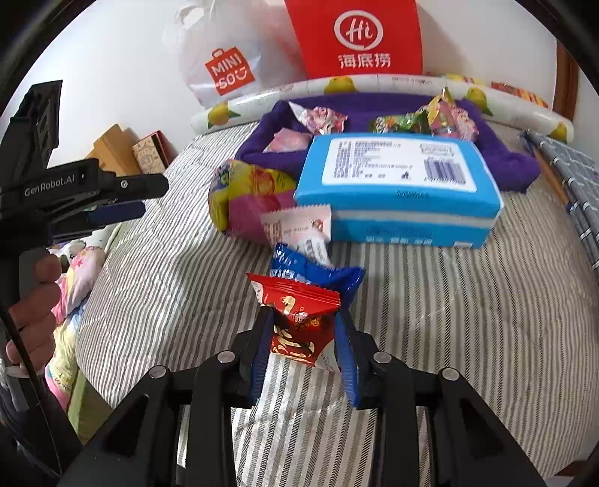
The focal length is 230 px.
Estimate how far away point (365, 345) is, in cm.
8.4
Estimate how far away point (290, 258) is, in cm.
15.0
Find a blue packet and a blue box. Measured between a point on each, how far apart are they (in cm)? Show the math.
Blue packet: pixel (288, 264), depth ≈ 14.9 cm
Blue box: pixel (389, 188), depth ≈ 14.1 cm
Gap in the image plane ≈ 8.4 cm
Depth gap = 14.9 − 14.1 = 0.8 cm
Total distance = √(gap in the image plane² + depth gap²) = √(8.4² + 0.8²) = 8.4 cm
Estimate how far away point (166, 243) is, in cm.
25.6
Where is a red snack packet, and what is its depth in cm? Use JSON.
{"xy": [304, 327], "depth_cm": 12.0}
